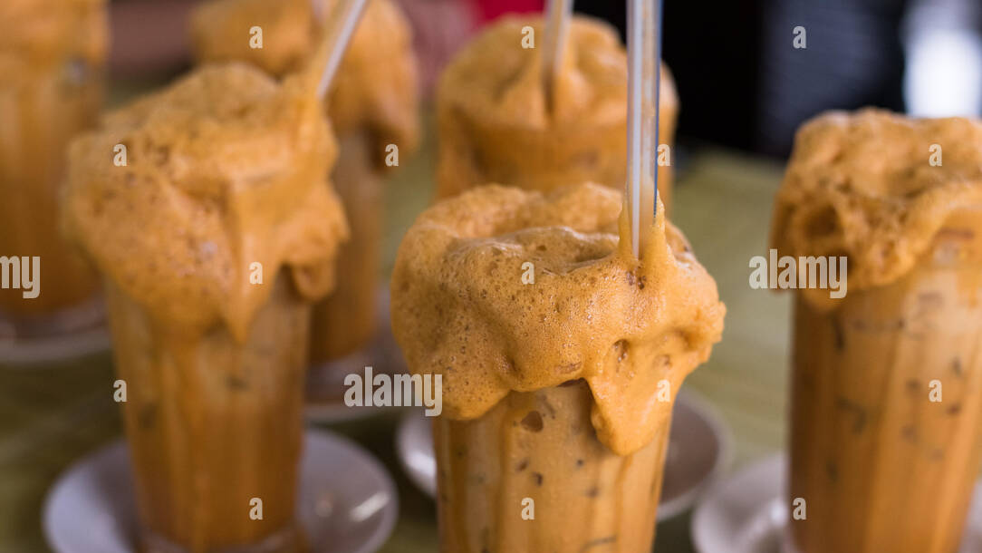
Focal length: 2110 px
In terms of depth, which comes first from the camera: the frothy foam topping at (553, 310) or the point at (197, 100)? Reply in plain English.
Measured from the camera, the closer of the frothy foam topping at (553, 310) and the point at (197, 100) is the frothy foam topping at (553, 310).
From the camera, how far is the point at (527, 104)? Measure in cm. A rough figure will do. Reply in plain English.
The point at (527, 104) is at a depth of 82 cm.
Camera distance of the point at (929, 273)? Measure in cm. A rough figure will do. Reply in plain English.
Relative to the camera, the point at (929, 273) sits at a depth of 73 cm.
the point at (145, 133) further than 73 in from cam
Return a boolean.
false
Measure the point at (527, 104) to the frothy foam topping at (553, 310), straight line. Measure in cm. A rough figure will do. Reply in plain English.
From the point at (527, 104) to the frothy foam topping at (553, 310) it is 19 cm.
